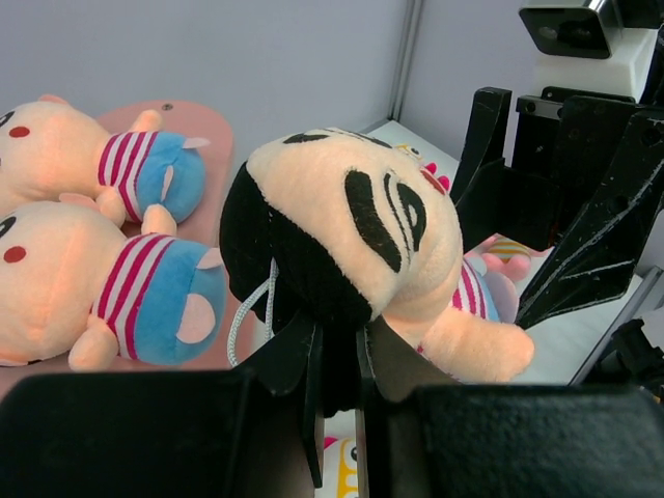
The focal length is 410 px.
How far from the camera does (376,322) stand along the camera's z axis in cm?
11.0

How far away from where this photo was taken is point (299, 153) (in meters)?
0.122

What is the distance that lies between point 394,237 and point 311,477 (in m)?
0.064

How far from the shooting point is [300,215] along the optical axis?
11.5 centimetres

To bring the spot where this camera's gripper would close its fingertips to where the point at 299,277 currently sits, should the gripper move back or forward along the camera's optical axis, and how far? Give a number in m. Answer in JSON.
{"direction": "back", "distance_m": 0.034}

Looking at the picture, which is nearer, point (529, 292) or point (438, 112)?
point (529, 292)

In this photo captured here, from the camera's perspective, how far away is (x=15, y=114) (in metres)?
0.325

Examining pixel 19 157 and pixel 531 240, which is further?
pixel 19 157

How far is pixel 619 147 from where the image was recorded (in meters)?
0.191

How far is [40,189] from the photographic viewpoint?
310 mm

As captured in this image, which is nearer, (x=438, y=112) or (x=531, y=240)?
(x=531, y=240)

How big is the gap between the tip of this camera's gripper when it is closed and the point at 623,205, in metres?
0.147

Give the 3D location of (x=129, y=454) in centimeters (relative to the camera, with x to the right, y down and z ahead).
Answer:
(-1.6, 1.6, 3.1)

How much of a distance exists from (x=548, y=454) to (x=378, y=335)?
0.230 feet

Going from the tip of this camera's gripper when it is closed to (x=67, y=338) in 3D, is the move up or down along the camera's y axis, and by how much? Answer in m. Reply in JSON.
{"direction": "down", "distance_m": 0.036}

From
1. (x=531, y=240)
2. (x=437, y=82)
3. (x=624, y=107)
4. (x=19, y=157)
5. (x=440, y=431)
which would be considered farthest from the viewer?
(x=437, y=82)

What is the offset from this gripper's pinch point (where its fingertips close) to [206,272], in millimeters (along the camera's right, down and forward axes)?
(-91, -3, 130)

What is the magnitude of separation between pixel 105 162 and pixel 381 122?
90.4 centimetres

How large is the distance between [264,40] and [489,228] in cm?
62.1

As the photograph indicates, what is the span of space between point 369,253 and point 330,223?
0.044 feet

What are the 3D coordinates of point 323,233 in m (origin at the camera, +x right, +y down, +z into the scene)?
(-0.004, -0.004, 0.111)

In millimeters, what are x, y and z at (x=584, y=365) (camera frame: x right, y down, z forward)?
(428, 201, 695)

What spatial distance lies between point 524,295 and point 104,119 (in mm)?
475

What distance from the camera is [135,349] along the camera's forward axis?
0.259 m

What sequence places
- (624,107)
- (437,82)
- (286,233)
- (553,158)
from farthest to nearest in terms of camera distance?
(437,82)
(553,158)
(624,107)
(286,233)

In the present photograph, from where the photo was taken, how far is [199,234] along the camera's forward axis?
1.226 feet

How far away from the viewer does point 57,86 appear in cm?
54.3
